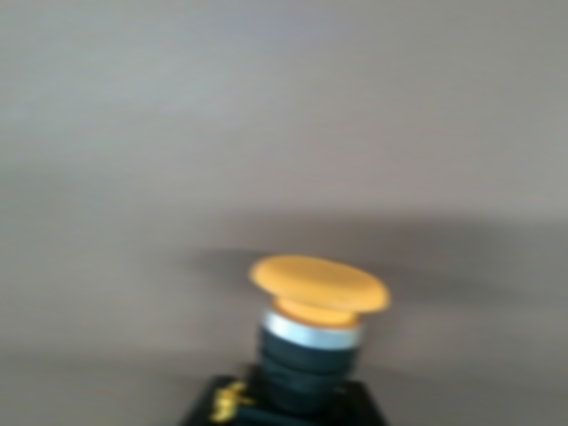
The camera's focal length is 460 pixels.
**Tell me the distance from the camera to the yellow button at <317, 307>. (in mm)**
~116 millimetres

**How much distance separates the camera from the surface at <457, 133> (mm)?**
~157 millimetres

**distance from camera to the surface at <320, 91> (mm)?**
~158 millimetres

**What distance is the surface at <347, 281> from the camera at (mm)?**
~124 millimetres

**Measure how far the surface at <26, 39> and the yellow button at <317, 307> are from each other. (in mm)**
~134 millimetres

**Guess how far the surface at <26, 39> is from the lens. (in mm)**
~163 millimetres

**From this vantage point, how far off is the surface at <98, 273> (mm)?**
~168 millimetres

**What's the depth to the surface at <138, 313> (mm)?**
~168 millimetres

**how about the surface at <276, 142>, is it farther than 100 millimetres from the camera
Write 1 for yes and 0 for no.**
1

